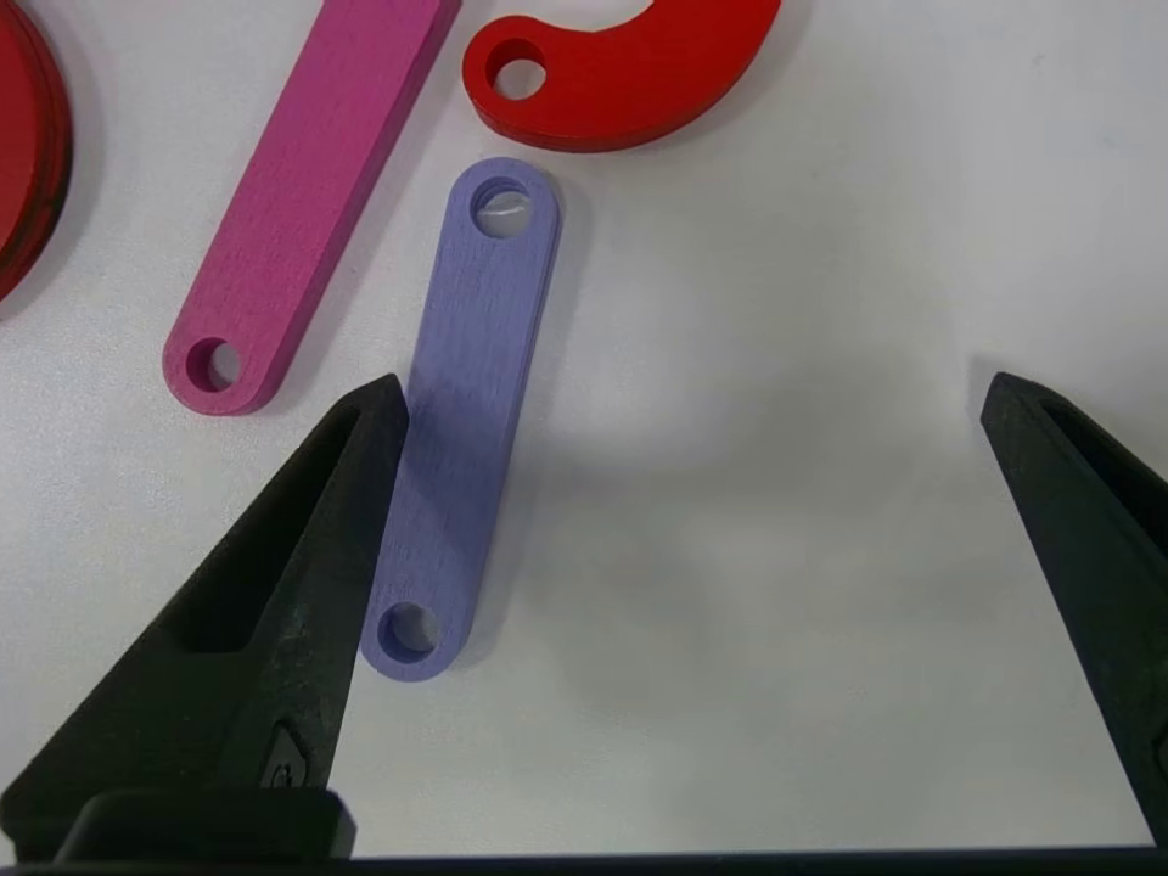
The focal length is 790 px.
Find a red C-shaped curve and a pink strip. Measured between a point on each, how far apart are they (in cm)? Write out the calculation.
Red C-shaped curve: pixel (646, 71), depth ≈ 13.2 cm
Pink strip: pixel (365, 59), depth ≈ 13.1 cm
Gap in the image plane ≈ 4.7 cm
Depth gap = 13.2 - 13.1 = 0.1 cm
Distance = √(gap in the image plane² + depth gap²) = √(4.7² + 0.1²) = 4.7 cm
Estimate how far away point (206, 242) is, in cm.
13.6
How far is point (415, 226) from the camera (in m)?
0.136
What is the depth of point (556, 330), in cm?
13.5
